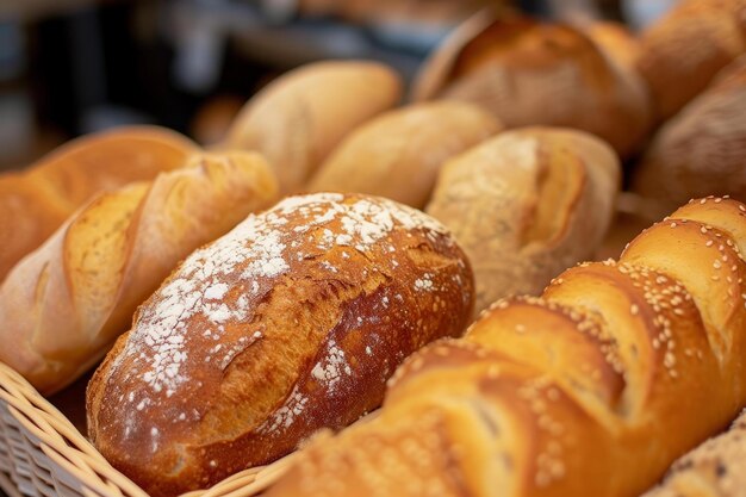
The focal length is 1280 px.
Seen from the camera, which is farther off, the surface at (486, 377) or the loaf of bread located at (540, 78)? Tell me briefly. That would be the loaf of bread located at (540, 78).
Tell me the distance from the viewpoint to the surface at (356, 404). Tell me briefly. Close to 39 inches.
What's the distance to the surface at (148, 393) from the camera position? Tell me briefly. 38 inches.
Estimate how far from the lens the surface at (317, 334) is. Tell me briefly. Around 39 inches.
